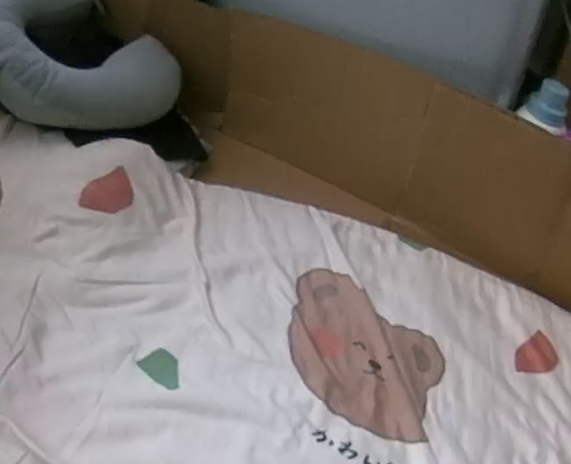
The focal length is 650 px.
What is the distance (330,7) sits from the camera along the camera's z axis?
2.664 ft

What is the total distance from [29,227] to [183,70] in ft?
1.01

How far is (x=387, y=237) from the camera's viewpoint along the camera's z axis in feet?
2.66

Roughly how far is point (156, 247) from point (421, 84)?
1.206 feet

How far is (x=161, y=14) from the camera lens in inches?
31.05

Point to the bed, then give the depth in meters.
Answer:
(173,318), 0.641 meters

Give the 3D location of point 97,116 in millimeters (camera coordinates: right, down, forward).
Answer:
(-208, -138, 717)

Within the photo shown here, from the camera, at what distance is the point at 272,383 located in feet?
2.03

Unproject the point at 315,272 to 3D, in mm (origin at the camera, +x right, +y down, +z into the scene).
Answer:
(34, 46, 739)

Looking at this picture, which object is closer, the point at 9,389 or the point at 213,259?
the point at 9,389

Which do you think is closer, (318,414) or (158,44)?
(318,414)

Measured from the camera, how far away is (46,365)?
57.0cm

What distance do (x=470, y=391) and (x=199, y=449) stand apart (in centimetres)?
30.3

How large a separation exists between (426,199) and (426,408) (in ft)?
0.99

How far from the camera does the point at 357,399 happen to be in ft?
2.06

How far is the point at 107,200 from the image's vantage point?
69.0cm

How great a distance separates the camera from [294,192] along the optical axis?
0.83 m
